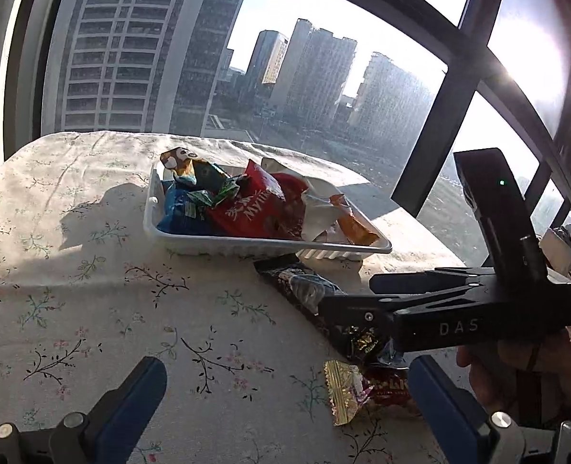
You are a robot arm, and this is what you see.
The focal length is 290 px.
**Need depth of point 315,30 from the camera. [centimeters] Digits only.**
59.3

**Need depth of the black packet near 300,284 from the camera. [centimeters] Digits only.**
23.8

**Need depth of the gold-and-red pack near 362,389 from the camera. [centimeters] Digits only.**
16.7

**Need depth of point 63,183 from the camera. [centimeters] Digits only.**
30.4

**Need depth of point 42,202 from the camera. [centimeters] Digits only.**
25.6

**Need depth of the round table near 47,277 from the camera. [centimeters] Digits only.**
17.8

